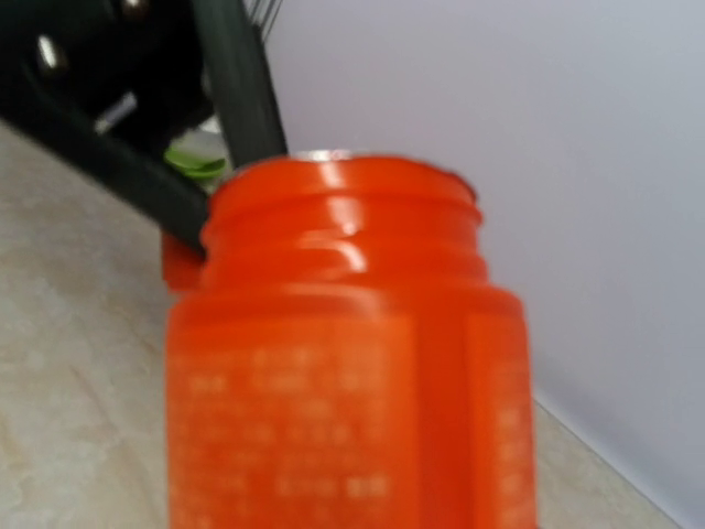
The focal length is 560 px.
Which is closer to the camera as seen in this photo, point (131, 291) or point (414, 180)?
point (414, 180)

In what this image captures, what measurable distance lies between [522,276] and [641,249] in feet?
0.439

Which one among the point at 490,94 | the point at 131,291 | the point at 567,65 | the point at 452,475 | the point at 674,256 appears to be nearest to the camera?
the point at 452,475

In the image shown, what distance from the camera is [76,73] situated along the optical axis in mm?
107

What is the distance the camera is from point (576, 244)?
56.7 centimetres

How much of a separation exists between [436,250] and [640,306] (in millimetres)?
547

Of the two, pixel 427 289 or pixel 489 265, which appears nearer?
pixel 427 289

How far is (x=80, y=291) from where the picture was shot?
16.29 inches

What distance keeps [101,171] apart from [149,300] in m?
0.358

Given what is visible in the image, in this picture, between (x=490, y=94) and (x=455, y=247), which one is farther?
(x=490, y=94)

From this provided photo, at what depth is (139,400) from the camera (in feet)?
1.158

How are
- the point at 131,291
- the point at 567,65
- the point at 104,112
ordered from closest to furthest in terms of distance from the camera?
the point at 104,112
the point at 131,291
the point at 567,65

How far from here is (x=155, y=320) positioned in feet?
1.403

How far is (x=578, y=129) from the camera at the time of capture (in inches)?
21.81

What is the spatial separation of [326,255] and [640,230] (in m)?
0.549

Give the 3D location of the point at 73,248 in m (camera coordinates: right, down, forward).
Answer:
(-0.236, -0.014, 0.455)

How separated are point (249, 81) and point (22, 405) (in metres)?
0.292

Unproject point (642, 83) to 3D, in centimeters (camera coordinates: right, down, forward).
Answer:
(29.5, -18.1, 50.7)

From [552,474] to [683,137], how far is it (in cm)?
34.4

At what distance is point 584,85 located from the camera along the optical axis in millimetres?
546

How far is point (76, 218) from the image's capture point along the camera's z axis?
0.492 meters

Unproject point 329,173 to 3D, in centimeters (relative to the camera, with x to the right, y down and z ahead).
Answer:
(-0.2, -1.1, 6.6)

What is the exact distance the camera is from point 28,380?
322mm
